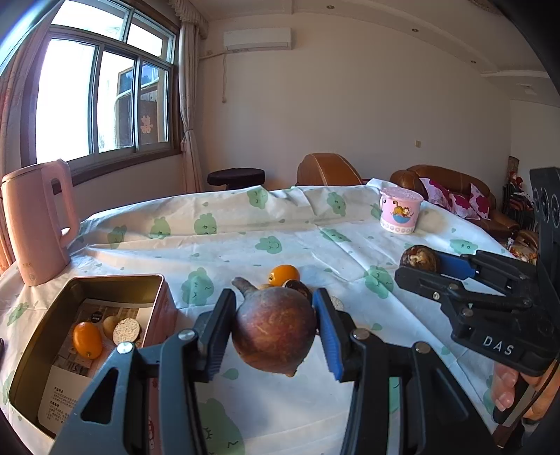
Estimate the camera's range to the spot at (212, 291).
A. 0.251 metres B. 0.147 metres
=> A
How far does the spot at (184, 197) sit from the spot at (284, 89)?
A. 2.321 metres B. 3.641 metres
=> A
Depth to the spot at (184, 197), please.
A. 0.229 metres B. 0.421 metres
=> B
